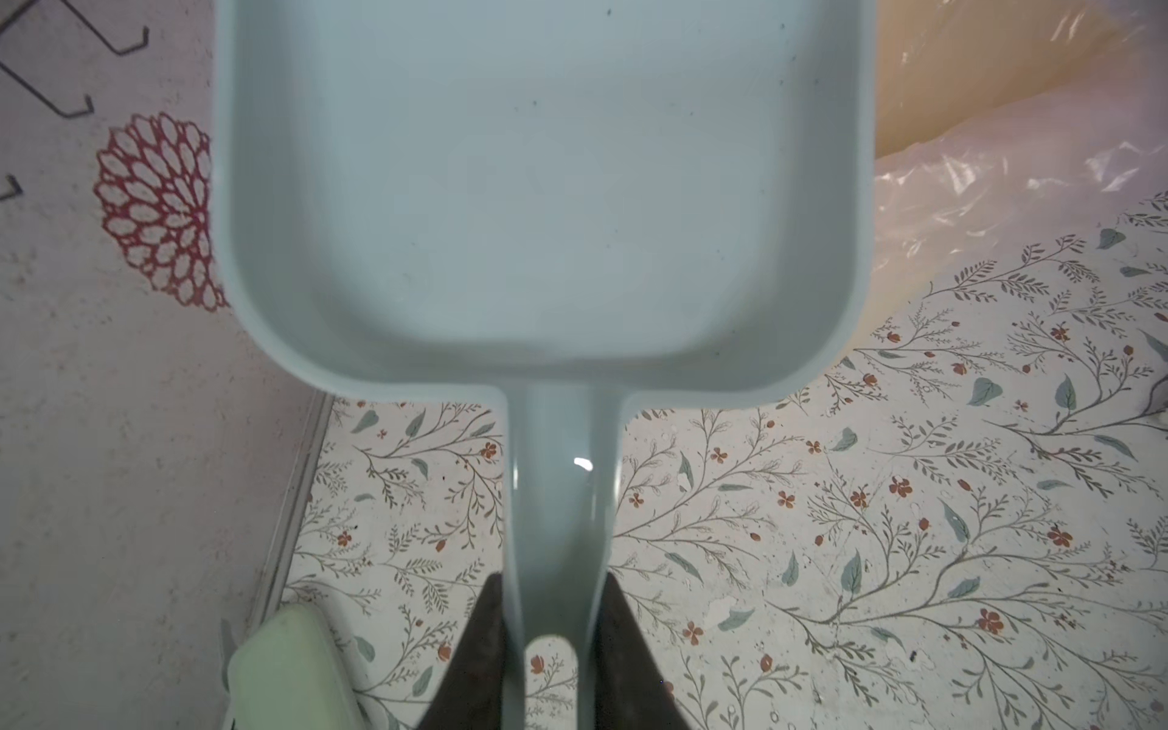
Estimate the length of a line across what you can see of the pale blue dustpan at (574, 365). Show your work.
True size ≈ 9.6 cm
Endpoints: (280, 365), (828, 365)
Size in pixels = 828 - 280 = 548 px
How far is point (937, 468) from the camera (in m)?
0.350
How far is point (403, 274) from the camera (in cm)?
9.0
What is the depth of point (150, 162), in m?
0.366
